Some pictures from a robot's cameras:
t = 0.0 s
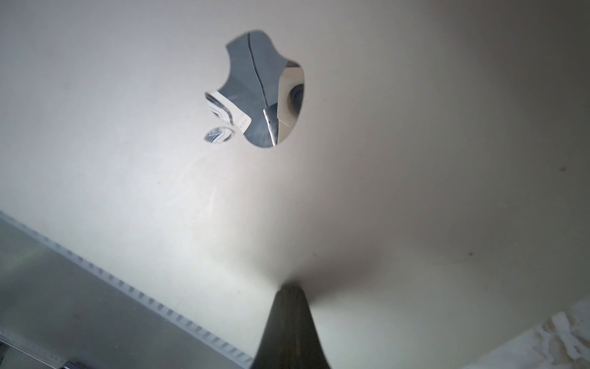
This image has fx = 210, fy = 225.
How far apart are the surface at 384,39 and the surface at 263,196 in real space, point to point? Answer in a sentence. My estimate is 74mm.
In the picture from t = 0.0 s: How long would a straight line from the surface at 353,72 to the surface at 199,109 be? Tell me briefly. roughly 65mm
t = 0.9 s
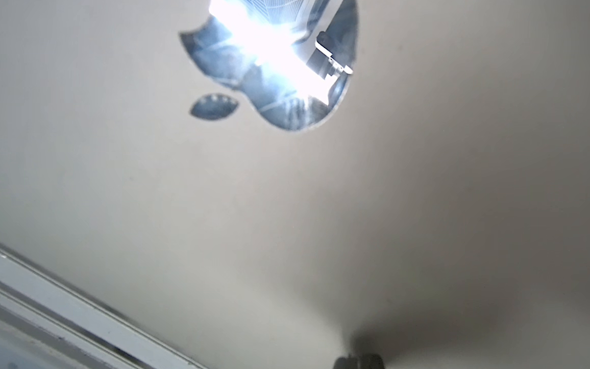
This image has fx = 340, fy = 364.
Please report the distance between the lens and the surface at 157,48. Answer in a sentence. It's about 71mm away.
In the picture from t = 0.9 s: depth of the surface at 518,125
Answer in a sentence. It's roughly 54mm from the lens.
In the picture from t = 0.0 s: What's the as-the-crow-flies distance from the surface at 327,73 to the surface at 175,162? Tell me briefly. Estimated: 79mm.
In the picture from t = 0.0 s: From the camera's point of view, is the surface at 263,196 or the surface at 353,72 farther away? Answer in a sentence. The surface at 263,196 is more distant.
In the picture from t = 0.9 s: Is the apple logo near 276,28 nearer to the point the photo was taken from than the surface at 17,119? yes
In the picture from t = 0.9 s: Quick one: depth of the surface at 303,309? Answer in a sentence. The surface at 303,309 sits about 96mm away.
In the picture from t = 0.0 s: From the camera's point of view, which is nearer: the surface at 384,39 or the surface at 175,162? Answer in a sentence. The surface at 384,39 is nearer the lens.
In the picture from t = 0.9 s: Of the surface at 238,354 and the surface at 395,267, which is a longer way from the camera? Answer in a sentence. That's the surface at 238,354.
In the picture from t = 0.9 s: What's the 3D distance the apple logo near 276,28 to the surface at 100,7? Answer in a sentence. They're about 34mm apart.
